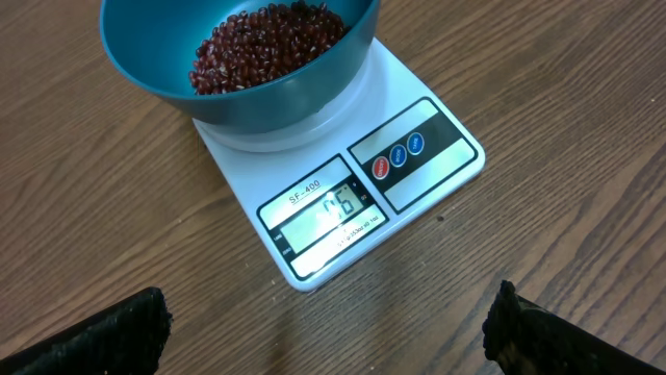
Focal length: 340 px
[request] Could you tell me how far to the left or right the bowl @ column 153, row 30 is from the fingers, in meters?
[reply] 0.121 m to the left
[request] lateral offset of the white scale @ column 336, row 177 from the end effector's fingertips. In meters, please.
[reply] 0.002 m to the right
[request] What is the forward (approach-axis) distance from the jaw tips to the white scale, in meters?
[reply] 0.133 m
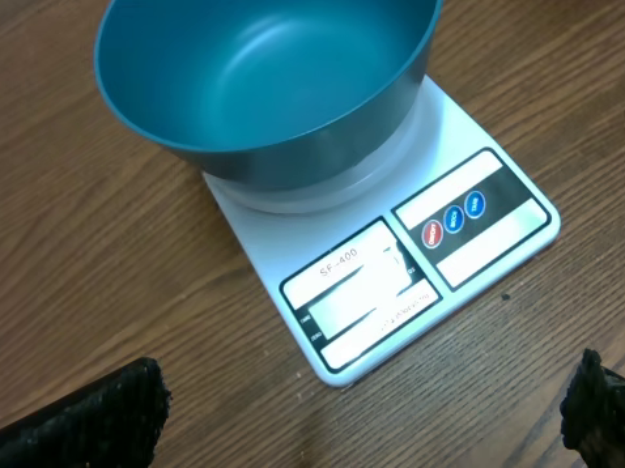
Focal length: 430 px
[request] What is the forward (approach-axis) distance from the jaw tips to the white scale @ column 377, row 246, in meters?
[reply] 0.132 m
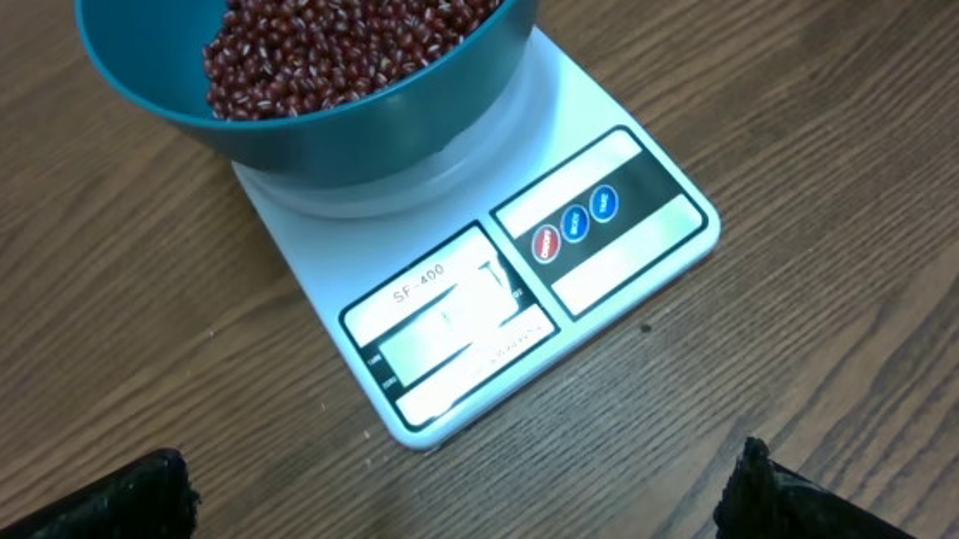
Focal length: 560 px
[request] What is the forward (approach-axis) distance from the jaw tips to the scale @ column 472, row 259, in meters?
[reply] 0.133 m
